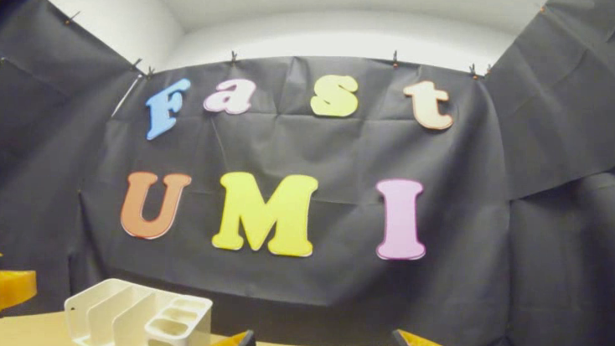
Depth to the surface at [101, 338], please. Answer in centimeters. Roughly 40.9 cm.
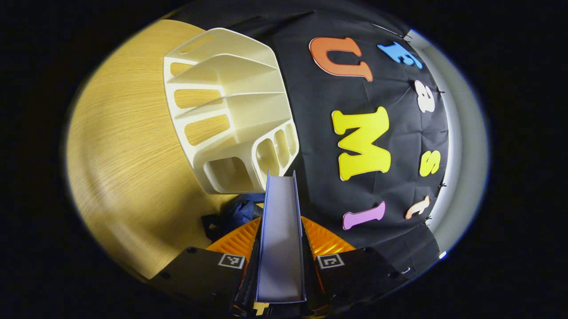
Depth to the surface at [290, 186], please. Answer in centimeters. Roughly 16.5 cm.
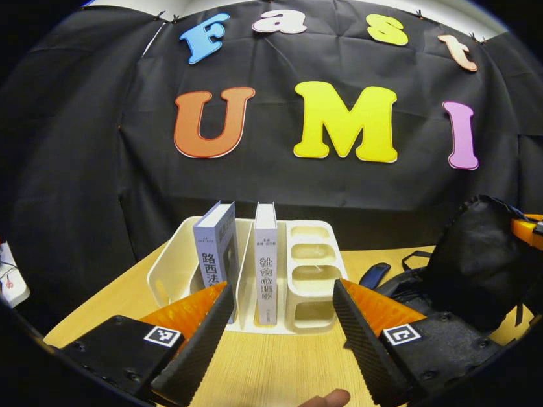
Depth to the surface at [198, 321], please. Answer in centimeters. Roughly 9.2 cm.
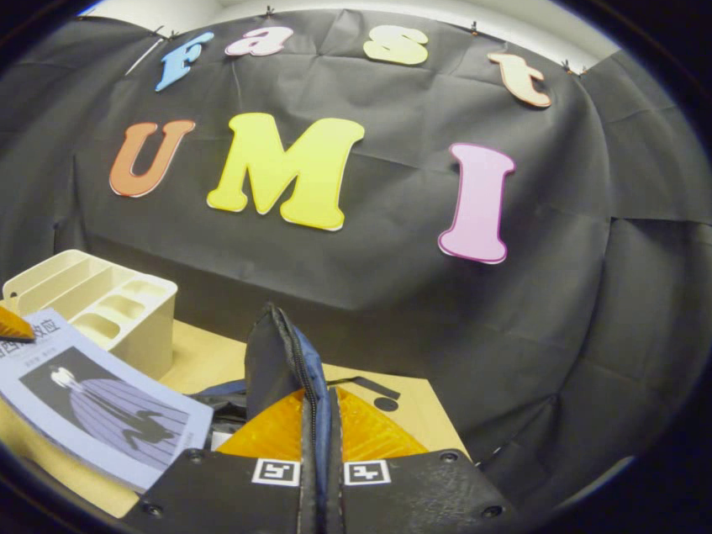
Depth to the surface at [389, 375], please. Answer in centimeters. Roughly 65.2 cm.
